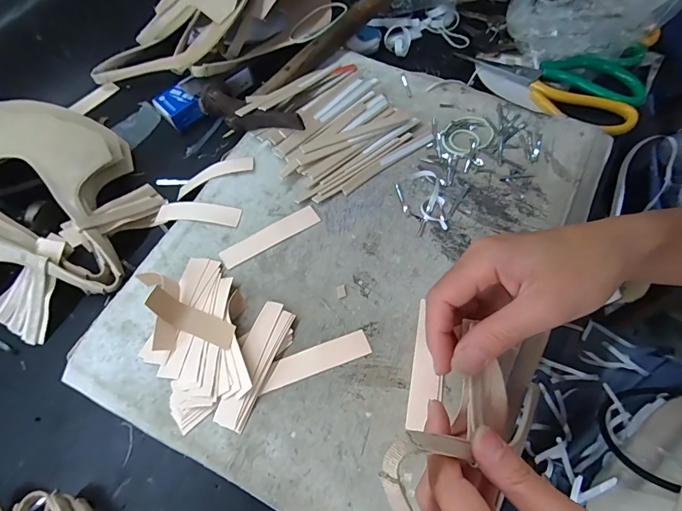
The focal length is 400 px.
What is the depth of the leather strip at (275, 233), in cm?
34.0
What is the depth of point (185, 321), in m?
0.288
